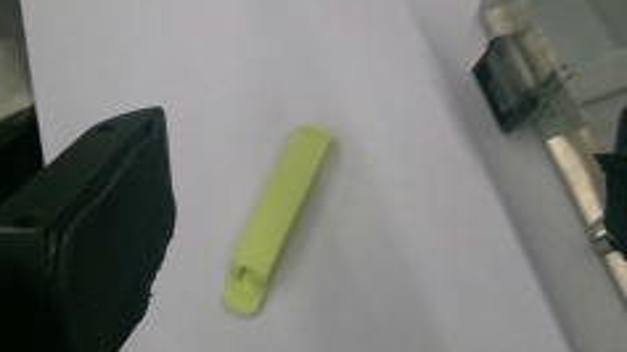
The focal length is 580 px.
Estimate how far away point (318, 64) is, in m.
0.222
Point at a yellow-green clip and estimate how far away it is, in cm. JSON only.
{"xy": [279, 220], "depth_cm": 19.2}
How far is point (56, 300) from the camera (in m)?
0.062
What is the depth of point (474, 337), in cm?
18.3
